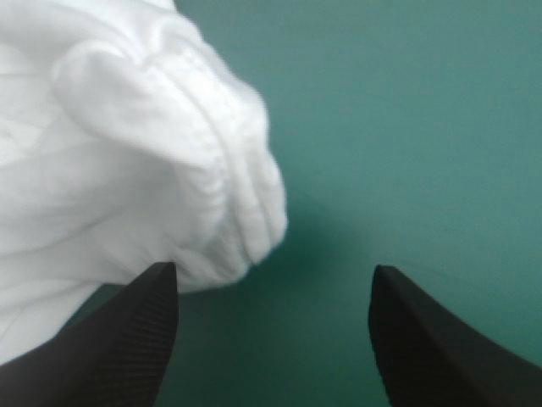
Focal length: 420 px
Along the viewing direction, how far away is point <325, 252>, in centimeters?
17.7
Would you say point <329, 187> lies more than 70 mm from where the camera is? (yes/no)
yes
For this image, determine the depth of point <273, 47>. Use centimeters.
17.5
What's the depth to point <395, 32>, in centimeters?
17.9
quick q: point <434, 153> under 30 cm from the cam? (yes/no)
yes
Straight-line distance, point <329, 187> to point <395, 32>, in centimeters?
7.2
